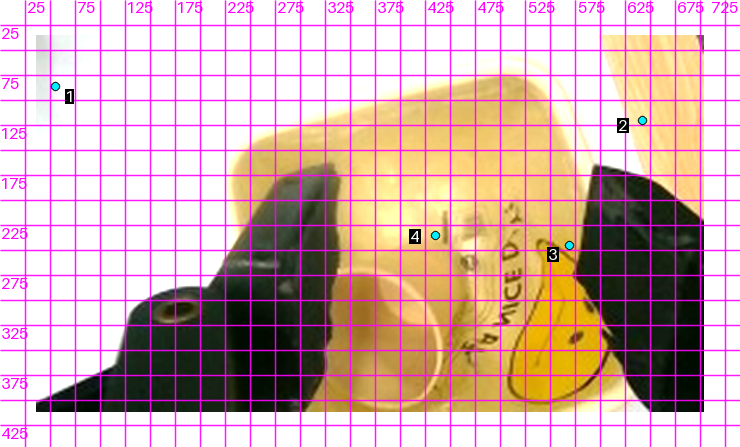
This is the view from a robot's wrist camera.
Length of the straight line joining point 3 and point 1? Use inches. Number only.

13.3

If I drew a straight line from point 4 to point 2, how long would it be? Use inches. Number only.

8.1

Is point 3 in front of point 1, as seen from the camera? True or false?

True.

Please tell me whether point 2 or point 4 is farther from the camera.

point 2

